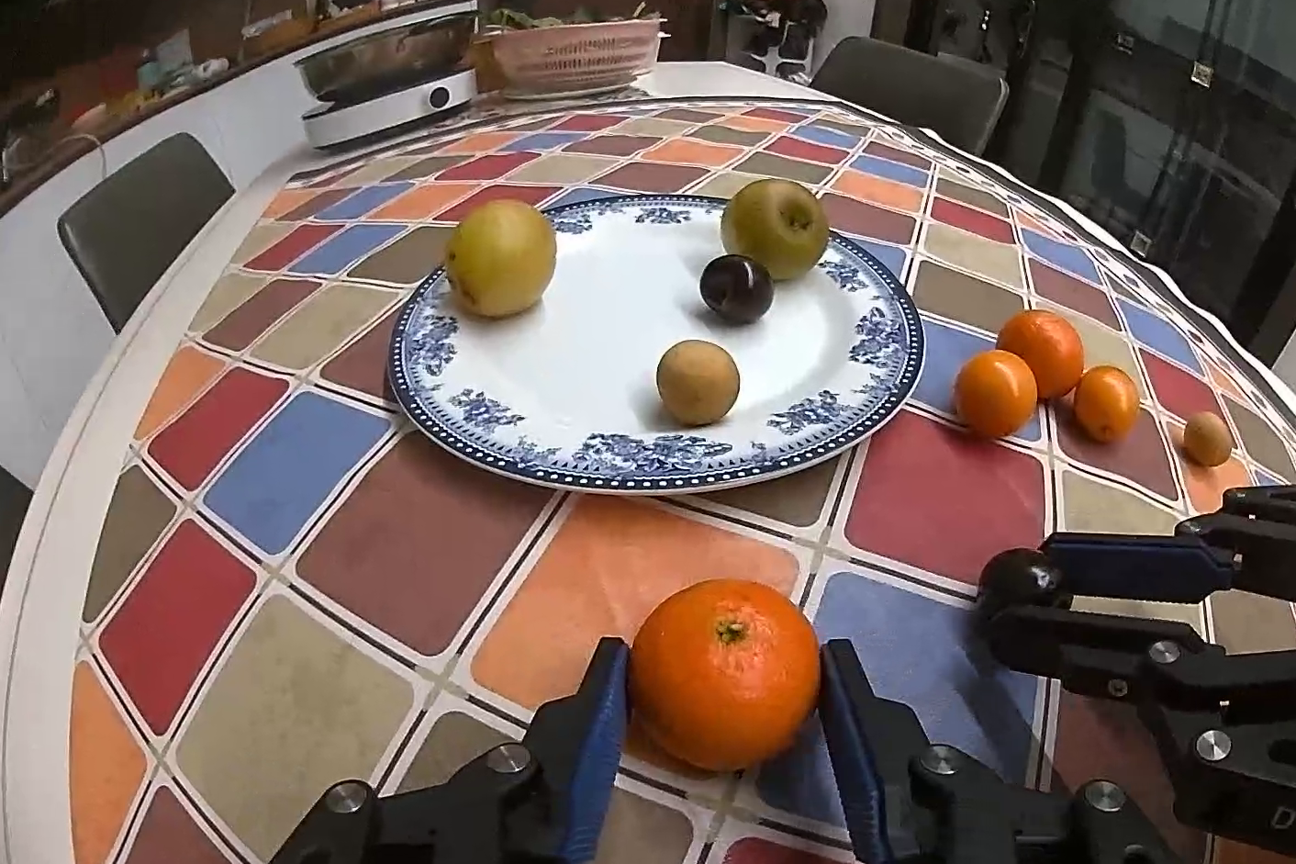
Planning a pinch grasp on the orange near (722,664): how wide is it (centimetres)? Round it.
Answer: Best guess: 4cm.
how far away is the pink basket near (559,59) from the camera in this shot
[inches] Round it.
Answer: Approximately 19in.
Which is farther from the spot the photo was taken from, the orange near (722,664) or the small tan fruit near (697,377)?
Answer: The small tan fruit.
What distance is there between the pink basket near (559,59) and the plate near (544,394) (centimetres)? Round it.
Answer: 61cm or so.
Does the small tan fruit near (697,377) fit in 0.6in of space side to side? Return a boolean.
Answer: false
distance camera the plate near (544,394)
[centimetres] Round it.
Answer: Roughly 18cm from the viewpoint.
